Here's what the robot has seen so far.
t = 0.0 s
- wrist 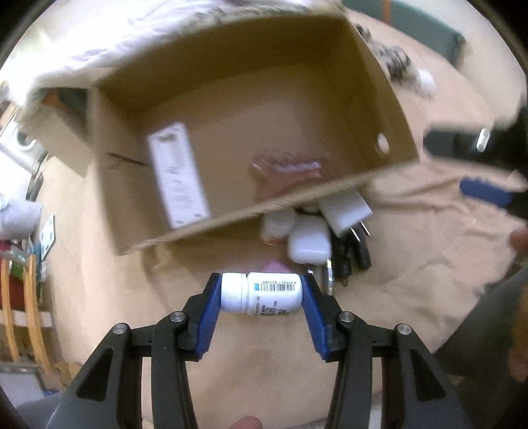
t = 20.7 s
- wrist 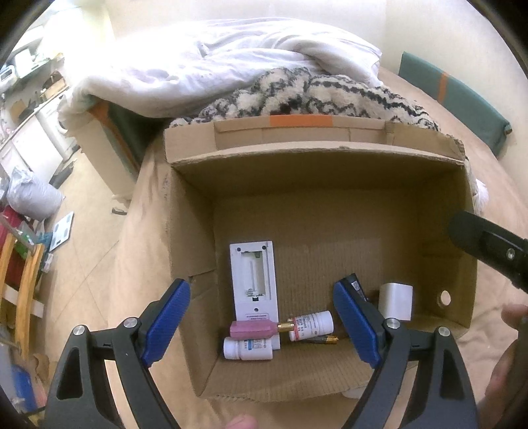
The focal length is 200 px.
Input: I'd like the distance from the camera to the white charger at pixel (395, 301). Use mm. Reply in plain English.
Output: It's 183 mm away.
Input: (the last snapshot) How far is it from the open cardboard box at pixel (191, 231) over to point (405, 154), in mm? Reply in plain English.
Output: It comes to 204 mm.
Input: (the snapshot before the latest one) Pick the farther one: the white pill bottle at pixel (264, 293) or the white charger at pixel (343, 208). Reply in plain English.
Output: The white charger is further away.
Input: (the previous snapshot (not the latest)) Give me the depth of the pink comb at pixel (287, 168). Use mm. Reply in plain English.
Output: It's about 234 mm away.
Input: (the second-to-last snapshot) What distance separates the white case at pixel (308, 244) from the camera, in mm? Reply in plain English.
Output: It's 198 mm away.
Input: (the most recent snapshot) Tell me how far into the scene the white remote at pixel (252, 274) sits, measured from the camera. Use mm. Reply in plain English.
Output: Around 213 mm.
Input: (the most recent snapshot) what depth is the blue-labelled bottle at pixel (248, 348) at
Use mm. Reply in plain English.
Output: Its depth is about 176 mm.
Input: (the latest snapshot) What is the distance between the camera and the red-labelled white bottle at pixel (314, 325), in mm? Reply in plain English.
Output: The camera is 189 mm from the red-labelled white bottle at pixel (314, 325).
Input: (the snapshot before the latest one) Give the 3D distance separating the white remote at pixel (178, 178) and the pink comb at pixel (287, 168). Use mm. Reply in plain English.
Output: 133 mm
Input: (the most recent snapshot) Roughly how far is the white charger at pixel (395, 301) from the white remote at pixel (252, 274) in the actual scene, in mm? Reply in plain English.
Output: Best guess: 170 mm.
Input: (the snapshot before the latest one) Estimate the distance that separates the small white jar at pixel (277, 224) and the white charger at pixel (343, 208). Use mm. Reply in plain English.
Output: Best guess: 73 mm.
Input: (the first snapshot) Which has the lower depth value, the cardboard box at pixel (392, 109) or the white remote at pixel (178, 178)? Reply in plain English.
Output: Should be the cardboard box.
